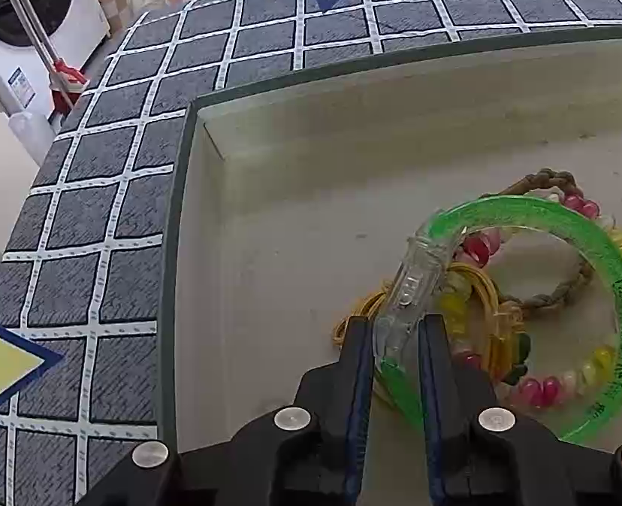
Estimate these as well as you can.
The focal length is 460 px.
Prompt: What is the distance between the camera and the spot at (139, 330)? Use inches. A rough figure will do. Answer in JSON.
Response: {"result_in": 7}

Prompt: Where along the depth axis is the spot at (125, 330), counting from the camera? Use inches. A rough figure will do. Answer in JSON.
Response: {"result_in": 7}

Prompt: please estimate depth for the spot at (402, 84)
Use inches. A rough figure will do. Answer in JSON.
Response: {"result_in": 7}

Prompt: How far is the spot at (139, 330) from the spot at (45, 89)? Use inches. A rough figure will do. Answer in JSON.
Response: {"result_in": 55}

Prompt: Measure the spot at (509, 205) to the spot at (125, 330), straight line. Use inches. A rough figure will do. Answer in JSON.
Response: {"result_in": 6}

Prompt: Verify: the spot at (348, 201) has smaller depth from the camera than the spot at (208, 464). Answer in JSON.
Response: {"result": false}

